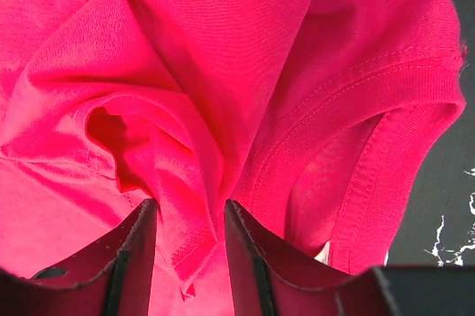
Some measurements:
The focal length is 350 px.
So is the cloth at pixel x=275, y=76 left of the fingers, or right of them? right
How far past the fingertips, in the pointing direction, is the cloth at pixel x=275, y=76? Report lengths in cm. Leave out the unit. 3.7
